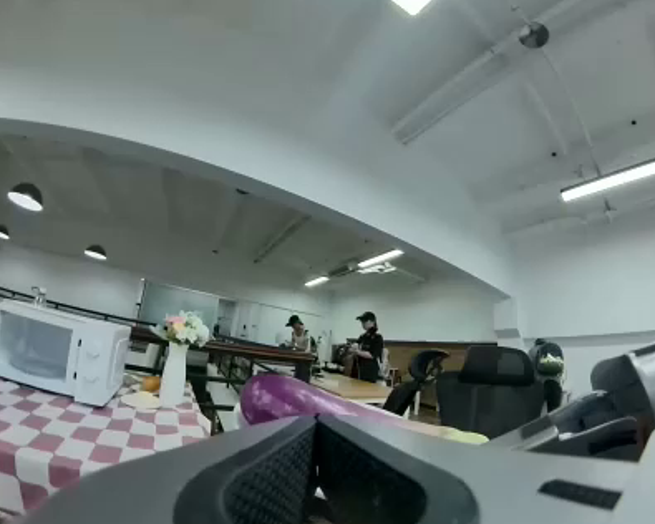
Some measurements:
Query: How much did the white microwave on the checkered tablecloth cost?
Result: The photo can't show what the microwave cost, so I can't tell.
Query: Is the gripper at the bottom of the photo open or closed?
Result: Closed, or nearly closed
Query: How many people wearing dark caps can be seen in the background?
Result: There are two people wearing dark caps.
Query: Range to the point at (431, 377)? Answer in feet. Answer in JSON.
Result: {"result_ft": 3.5}
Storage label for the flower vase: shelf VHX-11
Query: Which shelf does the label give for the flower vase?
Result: Shelf VHX-11
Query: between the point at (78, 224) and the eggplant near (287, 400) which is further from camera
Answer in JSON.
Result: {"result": "point at (78, 224)"}
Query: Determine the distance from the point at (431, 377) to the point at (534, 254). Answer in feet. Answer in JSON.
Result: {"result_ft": 12.7}
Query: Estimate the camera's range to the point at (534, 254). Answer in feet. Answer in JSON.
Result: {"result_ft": 11.6}
